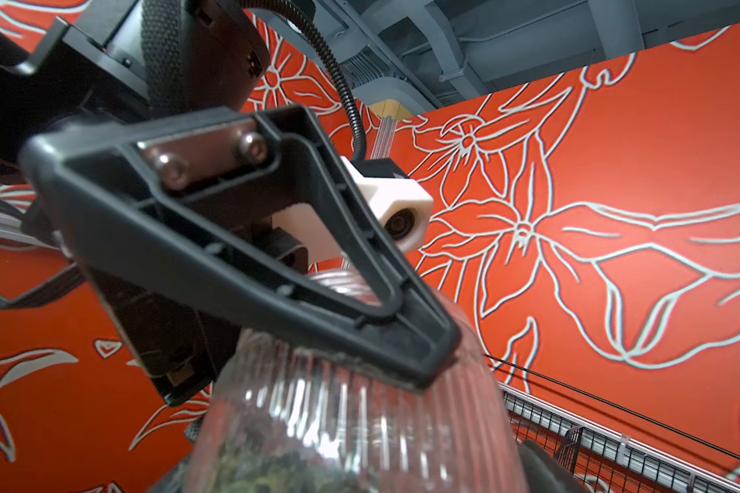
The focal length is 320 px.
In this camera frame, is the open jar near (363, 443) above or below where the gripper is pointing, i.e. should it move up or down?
Up.
